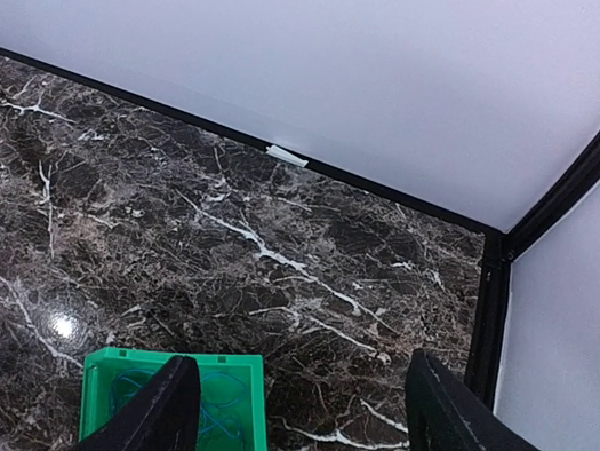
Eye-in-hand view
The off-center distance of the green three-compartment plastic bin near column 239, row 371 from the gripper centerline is 55 millimetres left.
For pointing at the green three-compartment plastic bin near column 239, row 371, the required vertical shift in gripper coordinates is down.
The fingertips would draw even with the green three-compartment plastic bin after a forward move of 147 millimetres.
